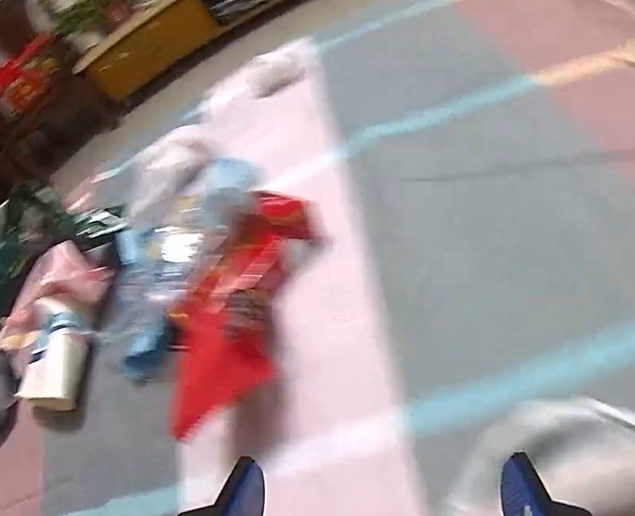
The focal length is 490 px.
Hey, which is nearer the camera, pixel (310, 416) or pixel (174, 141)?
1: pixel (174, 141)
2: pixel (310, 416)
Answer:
2: pixel (310, 416)
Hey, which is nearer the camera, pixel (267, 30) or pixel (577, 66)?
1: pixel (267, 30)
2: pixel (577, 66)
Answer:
2: pixel (577, 66)
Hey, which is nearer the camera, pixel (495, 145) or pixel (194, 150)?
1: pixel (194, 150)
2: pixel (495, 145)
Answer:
2: pixel (495, 145)
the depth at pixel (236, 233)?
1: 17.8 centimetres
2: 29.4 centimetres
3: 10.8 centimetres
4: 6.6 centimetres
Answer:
2: 29.4 centimetres
